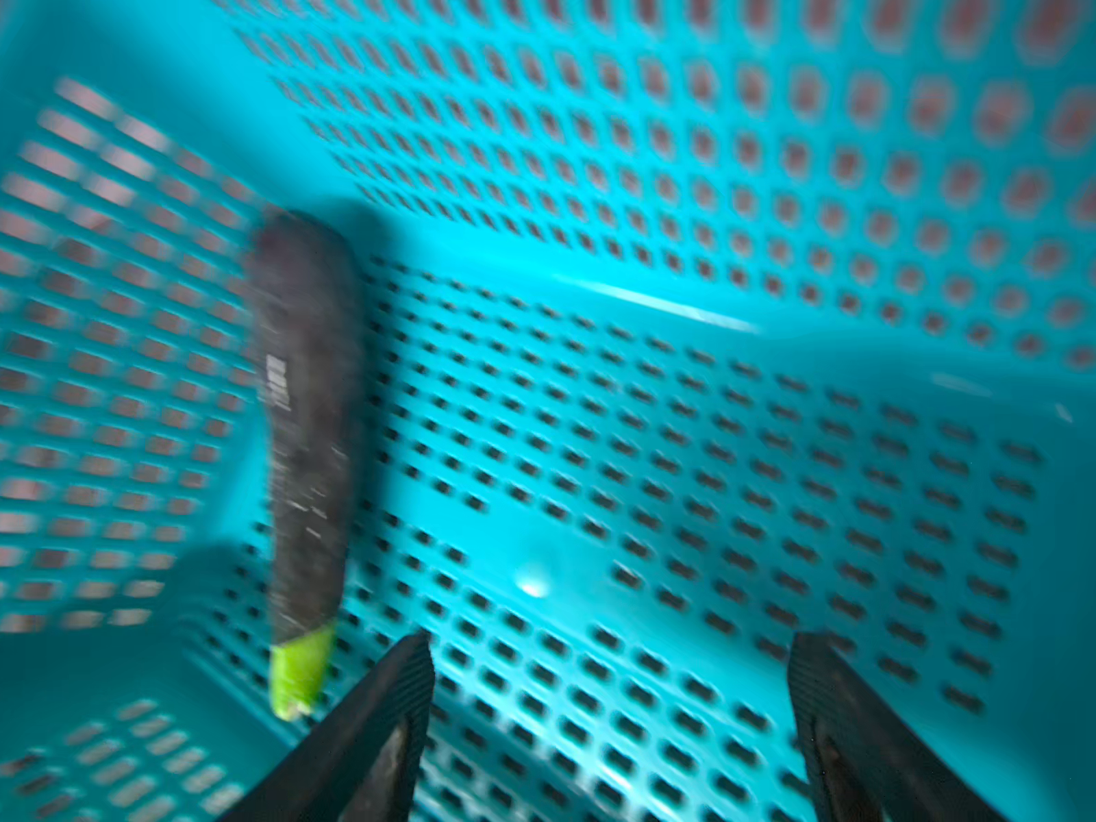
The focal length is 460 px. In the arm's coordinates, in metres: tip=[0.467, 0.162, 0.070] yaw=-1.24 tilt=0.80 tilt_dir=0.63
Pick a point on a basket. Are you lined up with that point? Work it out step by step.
Basket: pixel (742, 141)
Where the gripper would land if lowered straight down: (659, 628)
Error right in the image ≈ 0.034 m
Error up in the image ≈ 0.106 m
Image right, in the arm's axes = (cos(yaw), sin(yaw)) = (cos(-1.24), sin(-1.24)) = (0.325, -0.946)
Image up, in the arm's axes = (-sin(yaw), cos(yaw)) = (0.946, 0.325)
Move = error right × image right + error up × image up = 0.034 × (0.325, -0.946) + 0.106 × (0.946, 0.325) = (0.111, 0.002) m
Goal = tip + move = (0.467, 0.162) + (0.111, 0.002) = (0.578, 0.164) m
Distance to move = √(0.111² + 0.002²) = 0.111 m
Lined up (within 0.02 m)? 0.111 ≥ 0.02, so no
